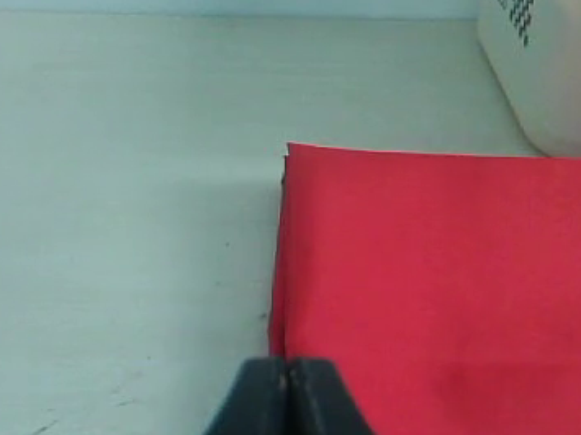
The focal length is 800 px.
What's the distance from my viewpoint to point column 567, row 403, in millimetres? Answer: 321 millimetres.
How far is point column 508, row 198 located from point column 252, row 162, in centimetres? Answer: 15.4 centimetres.
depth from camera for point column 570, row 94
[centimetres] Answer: 45.1 centimetres.
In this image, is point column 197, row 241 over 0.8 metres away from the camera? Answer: No.
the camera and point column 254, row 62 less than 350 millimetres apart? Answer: No.
